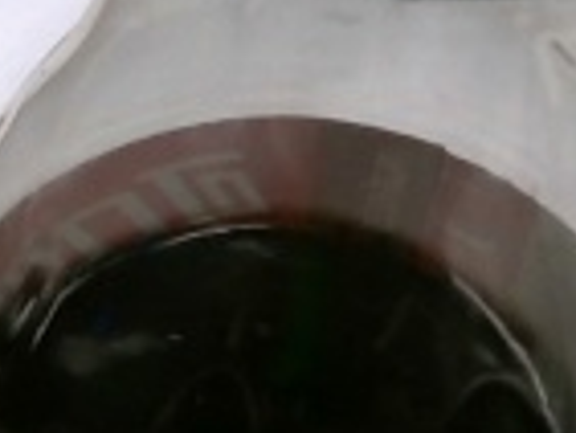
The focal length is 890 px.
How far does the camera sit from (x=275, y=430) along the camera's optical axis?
0.207 ft

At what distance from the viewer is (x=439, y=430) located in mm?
64

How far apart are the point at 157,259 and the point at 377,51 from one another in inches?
0.82

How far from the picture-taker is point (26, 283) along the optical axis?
67 millimetres

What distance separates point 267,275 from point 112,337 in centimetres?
1.3

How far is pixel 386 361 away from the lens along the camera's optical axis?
6.3 cm

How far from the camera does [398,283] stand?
63mm

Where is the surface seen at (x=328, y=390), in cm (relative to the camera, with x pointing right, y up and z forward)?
(0.3, -1.2, 6.3)

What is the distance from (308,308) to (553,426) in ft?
0.066

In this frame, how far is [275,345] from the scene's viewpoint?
0.063 metres

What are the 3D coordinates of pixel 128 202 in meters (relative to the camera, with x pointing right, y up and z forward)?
(-0.012, 0.001, 0.064)

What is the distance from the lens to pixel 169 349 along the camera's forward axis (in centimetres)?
6.3

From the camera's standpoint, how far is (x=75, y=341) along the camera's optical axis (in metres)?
0.065

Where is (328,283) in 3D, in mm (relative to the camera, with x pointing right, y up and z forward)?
(3, -5, 63)

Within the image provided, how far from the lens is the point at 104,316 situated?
65mm
